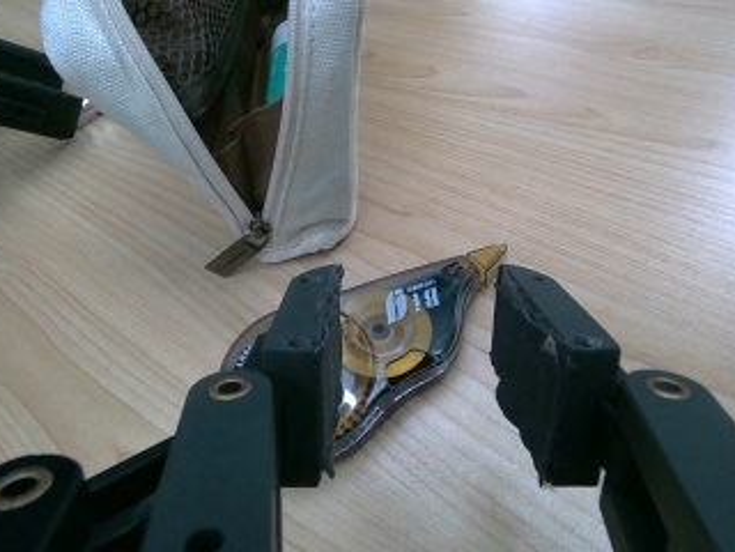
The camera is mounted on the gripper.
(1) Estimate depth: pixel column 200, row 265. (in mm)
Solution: approximately 199 millimetres
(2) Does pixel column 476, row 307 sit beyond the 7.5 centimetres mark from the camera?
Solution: yes
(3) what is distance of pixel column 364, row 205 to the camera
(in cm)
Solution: approximately 20.6 centimetres
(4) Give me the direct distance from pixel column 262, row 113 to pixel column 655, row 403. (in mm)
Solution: approximately 125 millimetres
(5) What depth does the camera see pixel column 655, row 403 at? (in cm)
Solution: approximately 6.5 centimetres
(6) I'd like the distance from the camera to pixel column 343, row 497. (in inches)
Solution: approximately 5.4 inches
